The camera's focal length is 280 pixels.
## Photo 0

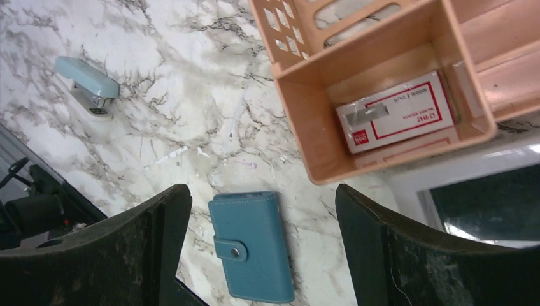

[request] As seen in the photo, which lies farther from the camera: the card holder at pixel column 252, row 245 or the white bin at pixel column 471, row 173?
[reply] The card holder.
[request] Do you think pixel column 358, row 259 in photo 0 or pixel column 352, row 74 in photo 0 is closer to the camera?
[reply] Pixel column 358, row 259 in photo 0.
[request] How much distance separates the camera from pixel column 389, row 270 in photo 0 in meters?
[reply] 0.081 meters.
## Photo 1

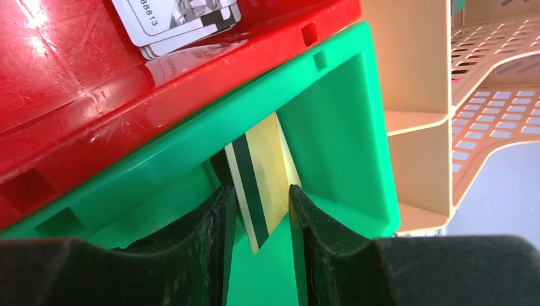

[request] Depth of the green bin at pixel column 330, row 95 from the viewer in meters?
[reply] 0.140 meters.
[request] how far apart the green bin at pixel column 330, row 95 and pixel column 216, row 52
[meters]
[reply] 0.070 meters.
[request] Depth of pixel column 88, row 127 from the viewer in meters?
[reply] 0.061 meters.
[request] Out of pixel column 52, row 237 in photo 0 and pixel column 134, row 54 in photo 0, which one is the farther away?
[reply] Pixel column 52, row 237 in photo 0.
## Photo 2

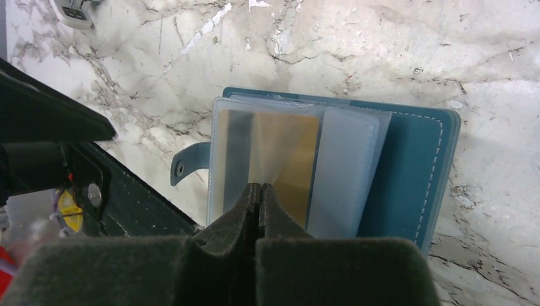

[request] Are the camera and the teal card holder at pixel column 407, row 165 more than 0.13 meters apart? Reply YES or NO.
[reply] NO.
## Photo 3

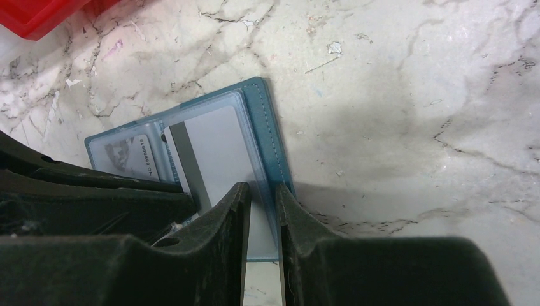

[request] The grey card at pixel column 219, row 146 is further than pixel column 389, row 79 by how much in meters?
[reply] 0.039 meters.
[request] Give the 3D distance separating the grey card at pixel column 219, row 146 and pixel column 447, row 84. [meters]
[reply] 0.115 meters.
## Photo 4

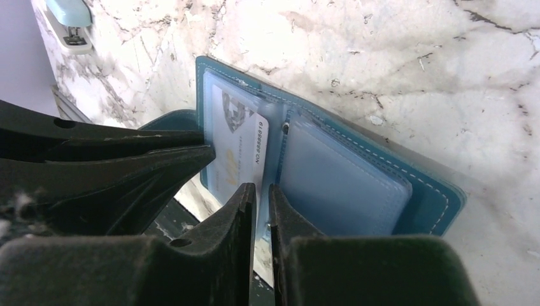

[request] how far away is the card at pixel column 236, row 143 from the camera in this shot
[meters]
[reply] 0.162 meters.
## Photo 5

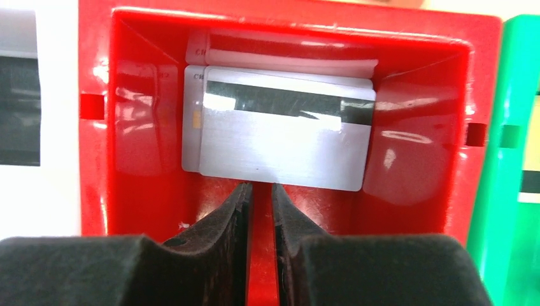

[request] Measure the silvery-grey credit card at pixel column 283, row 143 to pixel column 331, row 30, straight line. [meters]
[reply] 0.071 meters.
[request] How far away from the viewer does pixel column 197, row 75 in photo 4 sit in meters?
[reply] 0.176 meters.
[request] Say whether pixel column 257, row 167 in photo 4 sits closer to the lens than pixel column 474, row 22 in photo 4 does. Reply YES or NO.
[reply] NO.
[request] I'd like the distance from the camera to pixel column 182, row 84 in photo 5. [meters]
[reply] 0.129 meters.
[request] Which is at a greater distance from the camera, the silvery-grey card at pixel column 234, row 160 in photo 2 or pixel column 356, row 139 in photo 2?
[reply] The silvery-grey card at pixel column 234, row 160 in photo 2.
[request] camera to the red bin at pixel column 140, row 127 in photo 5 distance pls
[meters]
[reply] 0.093 meters.
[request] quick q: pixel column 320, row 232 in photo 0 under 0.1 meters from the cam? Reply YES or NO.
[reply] NO.
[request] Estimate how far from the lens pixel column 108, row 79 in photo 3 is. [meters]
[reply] 0.200 meters.
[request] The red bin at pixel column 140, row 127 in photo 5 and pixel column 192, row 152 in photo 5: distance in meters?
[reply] 0.046 meters.
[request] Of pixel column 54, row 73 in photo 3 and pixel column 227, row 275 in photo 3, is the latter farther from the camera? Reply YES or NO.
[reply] NO.
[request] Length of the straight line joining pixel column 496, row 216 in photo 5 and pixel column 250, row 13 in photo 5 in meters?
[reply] 0.096 meters.
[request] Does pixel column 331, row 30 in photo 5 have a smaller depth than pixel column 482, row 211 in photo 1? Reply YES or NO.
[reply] YES.
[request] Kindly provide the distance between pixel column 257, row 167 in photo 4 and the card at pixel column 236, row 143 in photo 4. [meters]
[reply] 0.021 meters.
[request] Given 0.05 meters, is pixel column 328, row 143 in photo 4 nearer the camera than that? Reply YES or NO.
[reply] NO.
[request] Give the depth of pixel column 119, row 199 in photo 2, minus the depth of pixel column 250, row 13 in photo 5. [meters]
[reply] 0.230 meters.
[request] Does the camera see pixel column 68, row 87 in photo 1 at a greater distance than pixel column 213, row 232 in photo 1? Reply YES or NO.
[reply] YES.
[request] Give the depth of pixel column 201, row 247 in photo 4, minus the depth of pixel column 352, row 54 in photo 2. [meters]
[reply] -0.081 meters.
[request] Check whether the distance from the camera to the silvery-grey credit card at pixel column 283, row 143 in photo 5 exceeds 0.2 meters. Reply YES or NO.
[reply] NO.
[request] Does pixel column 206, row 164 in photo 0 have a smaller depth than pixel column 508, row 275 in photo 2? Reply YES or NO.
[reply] NO.
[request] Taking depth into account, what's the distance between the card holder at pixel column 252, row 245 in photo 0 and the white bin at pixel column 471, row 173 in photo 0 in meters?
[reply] 0.192 meters.
